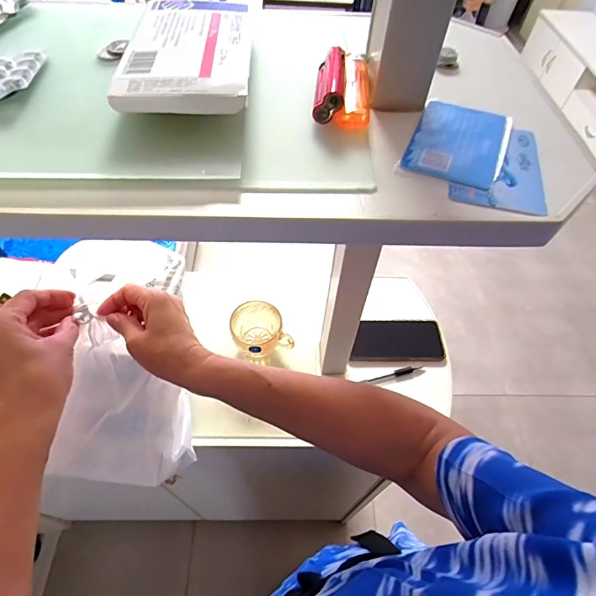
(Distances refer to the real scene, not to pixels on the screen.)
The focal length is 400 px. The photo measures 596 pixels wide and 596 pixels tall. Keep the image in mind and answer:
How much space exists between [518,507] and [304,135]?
0.28m

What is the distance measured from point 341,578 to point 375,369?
1.075ft

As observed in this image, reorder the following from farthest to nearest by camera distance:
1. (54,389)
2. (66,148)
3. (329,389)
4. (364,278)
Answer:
(364,278) > (329,389) > (54,389) > (66,148)

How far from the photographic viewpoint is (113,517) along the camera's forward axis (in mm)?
1234

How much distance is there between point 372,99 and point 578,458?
5.632 ft

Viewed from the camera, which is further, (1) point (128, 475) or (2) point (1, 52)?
(1) point (128, 475)

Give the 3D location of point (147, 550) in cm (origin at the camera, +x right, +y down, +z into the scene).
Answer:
(-46.4, 77.8, 122.3)

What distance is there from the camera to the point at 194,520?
126.8cm

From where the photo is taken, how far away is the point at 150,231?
0.22 meters

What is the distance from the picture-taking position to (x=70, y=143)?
0.760 feet

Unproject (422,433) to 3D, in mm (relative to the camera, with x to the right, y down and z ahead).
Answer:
(109, 119, 348)

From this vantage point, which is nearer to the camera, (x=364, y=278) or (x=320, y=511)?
(x=364, y=278)

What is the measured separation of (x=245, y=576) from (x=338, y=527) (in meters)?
0.33

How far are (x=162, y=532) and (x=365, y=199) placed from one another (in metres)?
1.37

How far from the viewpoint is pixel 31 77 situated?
262 millimetres

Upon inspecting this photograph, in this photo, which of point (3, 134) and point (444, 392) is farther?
point (444, 392)

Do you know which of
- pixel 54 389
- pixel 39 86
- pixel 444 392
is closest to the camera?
pixel 39 86

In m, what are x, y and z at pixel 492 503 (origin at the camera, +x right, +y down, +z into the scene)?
(0.134, 0.141, 0.272)

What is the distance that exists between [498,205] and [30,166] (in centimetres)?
26.2

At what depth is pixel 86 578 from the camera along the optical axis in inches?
46.31

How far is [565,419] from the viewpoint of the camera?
1.49 m

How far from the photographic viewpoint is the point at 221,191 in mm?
226

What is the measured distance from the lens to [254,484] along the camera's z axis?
4.082 ft
